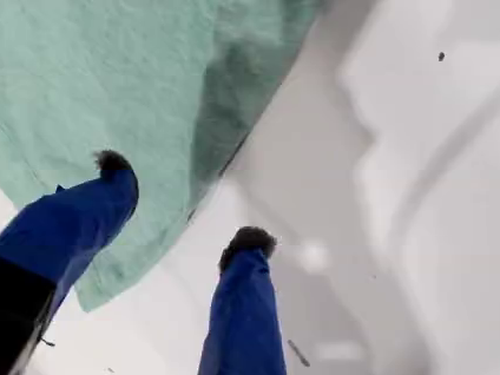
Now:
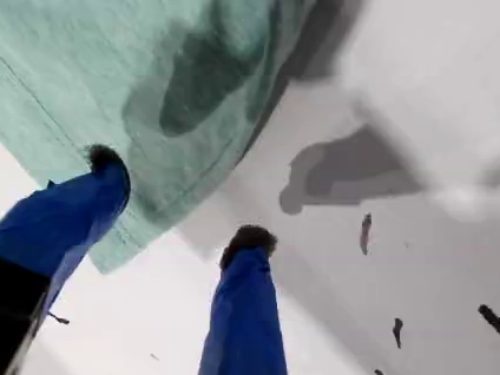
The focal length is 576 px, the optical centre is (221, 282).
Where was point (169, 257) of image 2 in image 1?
[137, 304]
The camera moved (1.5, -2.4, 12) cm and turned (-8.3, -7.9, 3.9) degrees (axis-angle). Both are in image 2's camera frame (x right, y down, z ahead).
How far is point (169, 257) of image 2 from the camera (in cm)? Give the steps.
In image 1: (137, 304)
Lens distortion: small
Without the rotation = (137, 304) rotated by (8.3, 7.9, -3.9) degrees = (216, 223)
Parallax in x = 216 − 169 = 47 px
Pixels from centre = 216 − 221 = -5 px
Depth = (focal length × move right − pixels from centre × move ahead) ÷ parallax = (576 × 1.5 − (-5) × 12) ÷ 47 = (864 − (-60)) ÷ 47 = 924 ÷ 47 = 19.7 cm
